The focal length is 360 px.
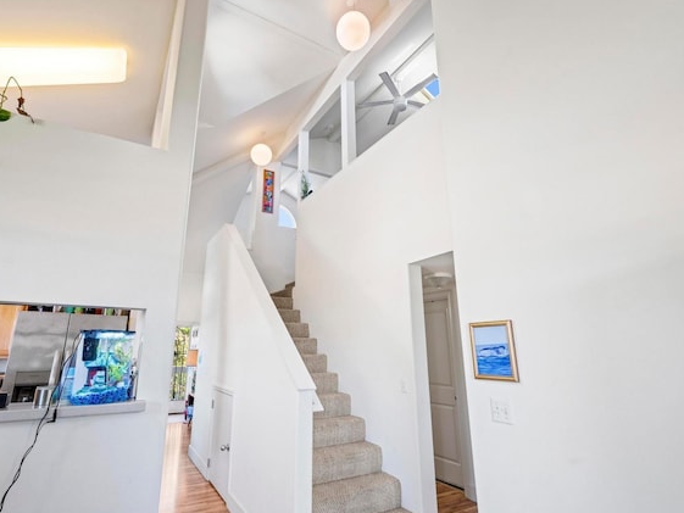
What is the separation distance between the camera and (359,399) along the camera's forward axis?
11.3 feet

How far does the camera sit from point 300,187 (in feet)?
17.5

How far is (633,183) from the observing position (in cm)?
158

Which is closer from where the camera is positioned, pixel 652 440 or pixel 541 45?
pixel 652 440

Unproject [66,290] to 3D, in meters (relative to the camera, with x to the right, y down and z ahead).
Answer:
(-1.55, 0.19, 1.92)

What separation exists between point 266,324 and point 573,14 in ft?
8.74

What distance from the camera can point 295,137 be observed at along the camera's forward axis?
237 inches

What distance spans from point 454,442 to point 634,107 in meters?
3.47

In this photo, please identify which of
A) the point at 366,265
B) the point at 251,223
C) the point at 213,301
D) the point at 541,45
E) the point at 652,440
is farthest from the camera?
the point at 251,223

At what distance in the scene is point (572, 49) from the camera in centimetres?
184

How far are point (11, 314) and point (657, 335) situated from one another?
388 cm

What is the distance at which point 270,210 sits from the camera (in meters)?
6.19

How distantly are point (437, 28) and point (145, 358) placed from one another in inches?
119

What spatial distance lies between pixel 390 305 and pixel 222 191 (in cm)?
516

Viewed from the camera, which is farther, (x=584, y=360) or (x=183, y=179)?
(x=183, y=179)

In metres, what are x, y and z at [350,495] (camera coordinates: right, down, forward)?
(0.06, 1.78, 2.66)

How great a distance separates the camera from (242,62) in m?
4.49

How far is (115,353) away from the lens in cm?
209

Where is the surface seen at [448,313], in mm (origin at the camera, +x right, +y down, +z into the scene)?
(1191, 651, 4115)

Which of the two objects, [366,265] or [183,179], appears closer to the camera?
[183,179]

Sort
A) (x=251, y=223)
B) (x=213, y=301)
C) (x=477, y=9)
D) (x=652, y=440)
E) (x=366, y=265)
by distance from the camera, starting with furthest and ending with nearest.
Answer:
(x=251, y=223) > (x=213, y=301) > (x=366, y=265) > (x=477, y=9) > (x=652, y=440)

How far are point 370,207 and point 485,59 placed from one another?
5.60 ft

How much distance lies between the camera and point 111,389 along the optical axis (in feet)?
6.56
